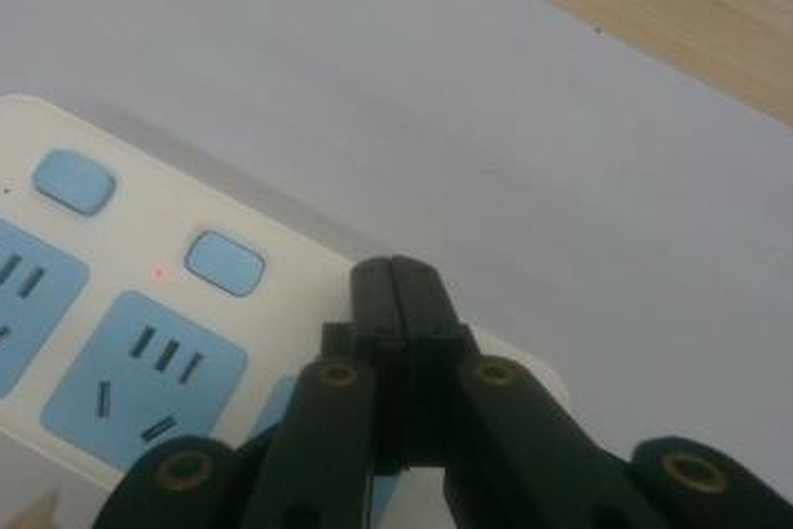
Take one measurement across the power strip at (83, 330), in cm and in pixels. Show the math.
Physical size ≈ 7.0 cm
Edges: (24, 443), (169, 167)
Size in pixels = sqrt((169 - 24)^2 + (443 - 167)^2) = 312 px
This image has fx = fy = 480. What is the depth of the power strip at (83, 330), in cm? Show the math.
Depth = focal length * physical size / size in pixels = 480 * 7.0 / 312 = 10.8 cm
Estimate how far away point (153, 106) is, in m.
0.157
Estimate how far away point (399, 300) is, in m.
0.091
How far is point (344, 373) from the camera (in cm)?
7.4
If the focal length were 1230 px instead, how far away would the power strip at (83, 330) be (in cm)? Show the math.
Depth = focal length * physical size / size in pixels = 1230 * 7.0 / 312 = 27.6 cm
